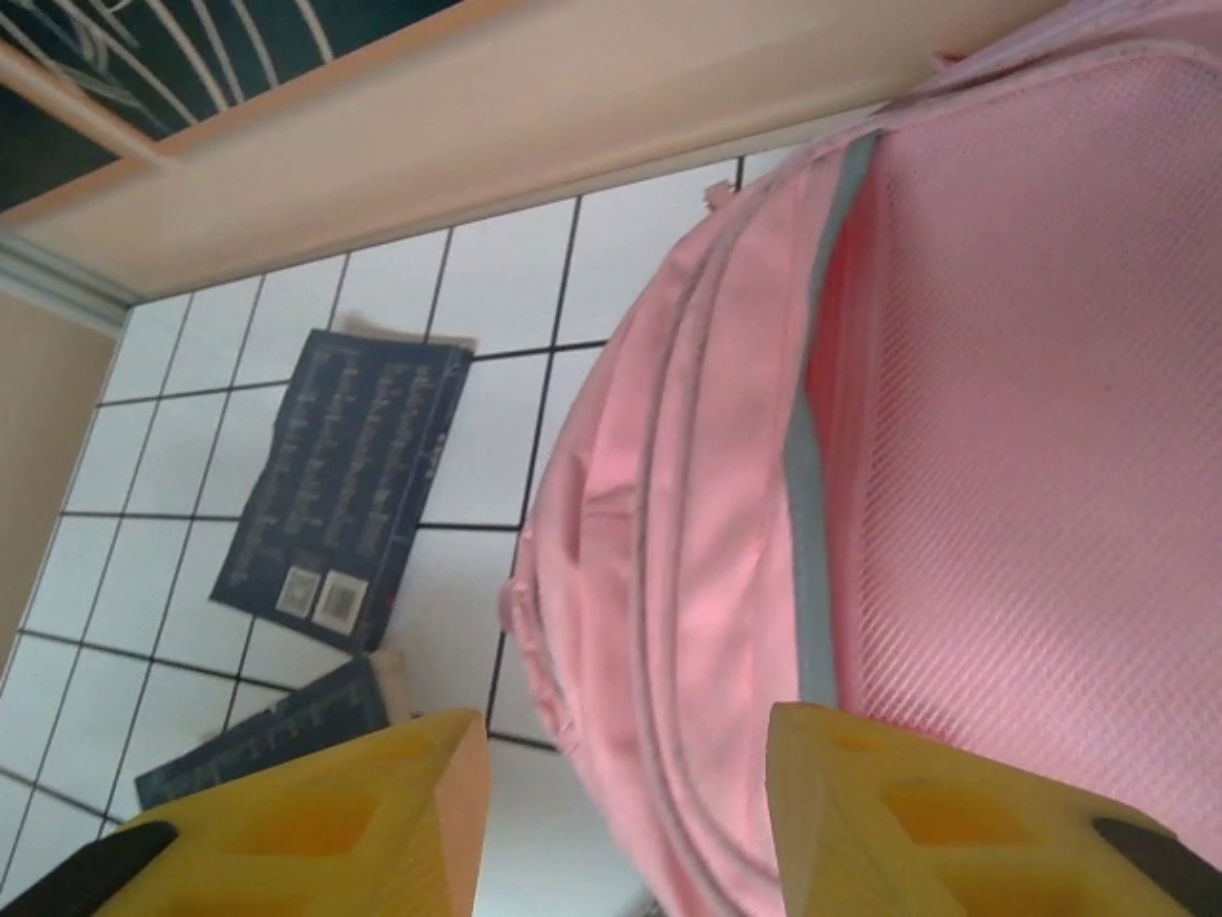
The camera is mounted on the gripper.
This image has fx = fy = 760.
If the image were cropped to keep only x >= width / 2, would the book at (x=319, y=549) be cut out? yes
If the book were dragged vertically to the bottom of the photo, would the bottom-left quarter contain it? yes
